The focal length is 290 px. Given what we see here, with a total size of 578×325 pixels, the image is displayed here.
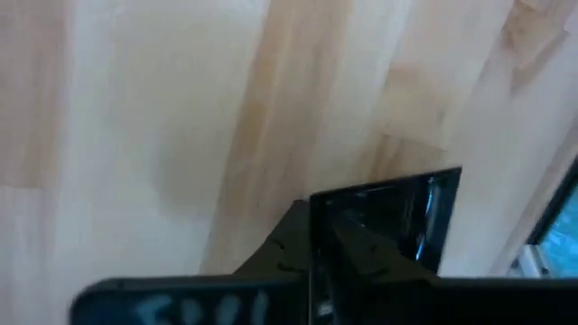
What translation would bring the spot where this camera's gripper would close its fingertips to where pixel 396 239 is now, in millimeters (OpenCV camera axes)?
(36, 14, 18)

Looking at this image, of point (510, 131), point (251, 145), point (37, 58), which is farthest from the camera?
point (510, 131)

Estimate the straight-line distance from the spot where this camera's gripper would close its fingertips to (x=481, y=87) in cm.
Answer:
8.0

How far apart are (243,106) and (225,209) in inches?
1.34

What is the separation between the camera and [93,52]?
2.64 inches

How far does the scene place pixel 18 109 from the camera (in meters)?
0.067

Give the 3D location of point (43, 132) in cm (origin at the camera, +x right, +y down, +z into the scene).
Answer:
(-6.0, -0.8, 7.0)

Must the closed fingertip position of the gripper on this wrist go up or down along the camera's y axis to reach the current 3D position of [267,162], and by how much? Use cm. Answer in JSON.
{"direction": "up", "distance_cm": 2.0}

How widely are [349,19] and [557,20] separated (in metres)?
0.091

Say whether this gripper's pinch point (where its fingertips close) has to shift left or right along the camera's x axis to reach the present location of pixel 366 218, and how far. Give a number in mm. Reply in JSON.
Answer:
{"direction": "right", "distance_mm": 20}

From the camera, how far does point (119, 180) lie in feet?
0.263

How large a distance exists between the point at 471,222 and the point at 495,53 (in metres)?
0.080

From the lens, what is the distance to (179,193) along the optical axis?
87 millimetres

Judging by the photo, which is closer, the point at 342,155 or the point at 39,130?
the point at 39,130

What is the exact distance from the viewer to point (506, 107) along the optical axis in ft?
0.397

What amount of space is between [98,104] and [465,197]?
146 mm

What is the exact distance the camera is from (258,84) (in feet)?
0.272

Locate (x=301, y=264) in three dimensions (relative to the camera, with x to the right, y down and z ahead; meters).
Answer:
(0.002, 0.021, 0.063)

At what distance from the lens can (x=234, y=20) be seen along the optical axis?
0.074 metres

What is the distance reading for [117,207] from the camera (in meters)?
0.083

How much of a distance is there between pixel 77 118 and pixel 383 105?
0.089 metres

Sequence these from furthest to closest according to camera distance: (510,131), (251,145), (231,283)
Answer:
(510,131) > (251,145) > (231,283)

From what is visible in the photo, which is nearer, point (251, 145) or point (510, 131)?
point (251, 145)

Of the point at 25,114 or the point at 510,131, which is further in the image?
the point at 510,131

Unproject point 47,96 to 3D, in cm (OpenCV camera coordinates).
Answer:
(-5.7, -1.6, 6.7)

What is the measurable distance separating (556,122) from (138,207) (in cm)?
18.0

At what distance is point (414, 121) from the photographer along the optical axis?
0.352ft
